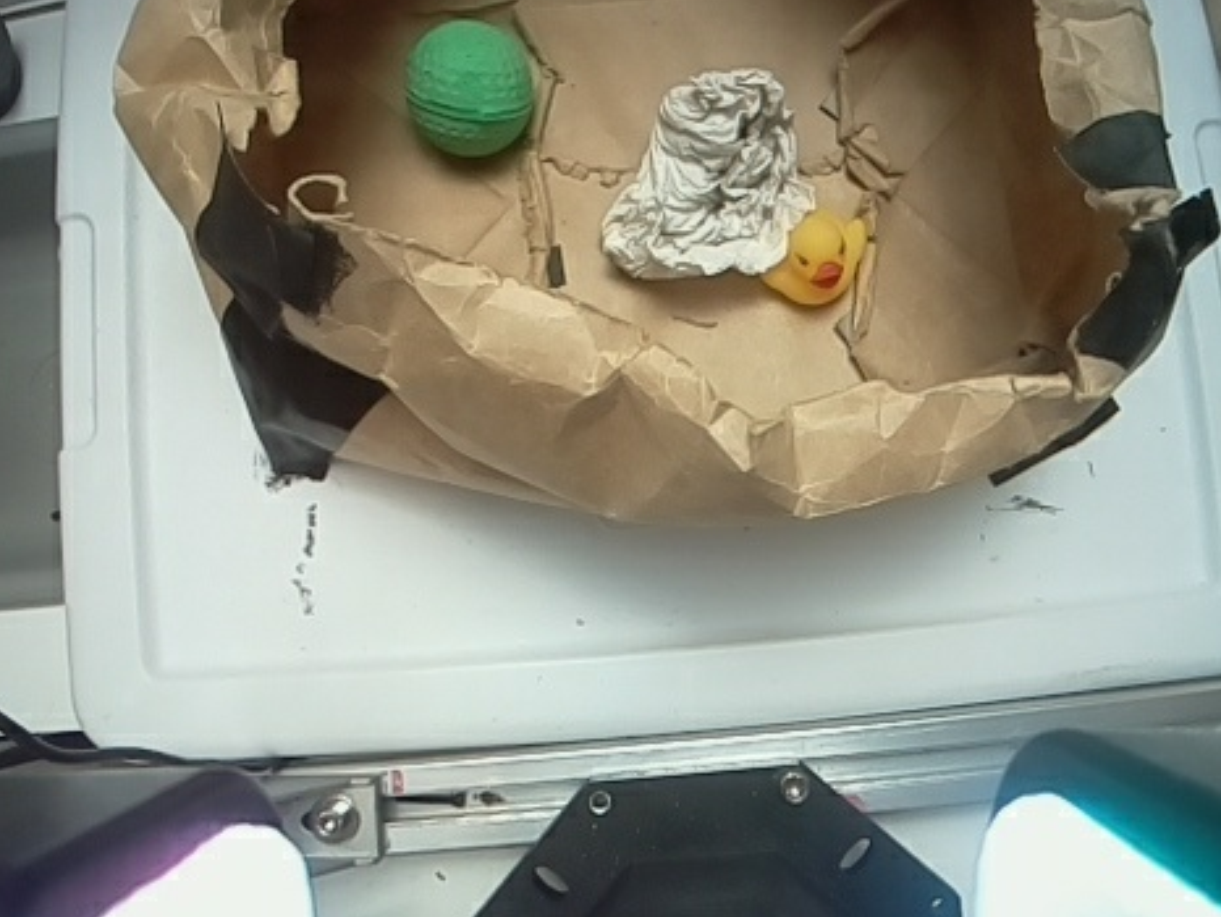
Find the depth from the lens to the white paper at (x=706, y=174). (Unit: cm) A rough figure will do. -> about 27 cm
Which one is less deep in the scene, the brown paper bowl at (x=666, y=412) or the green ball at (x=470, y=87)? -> the brown paper bowl
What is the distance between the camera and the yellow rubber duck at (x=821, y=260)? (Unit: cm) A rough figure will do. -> about 27 cm
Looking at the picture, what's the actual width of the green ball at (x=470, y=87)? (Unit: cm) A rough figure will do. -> about 4 cm
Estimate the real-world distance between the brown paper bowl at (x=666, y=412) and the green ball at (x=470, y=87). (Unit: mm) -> about 153 mm
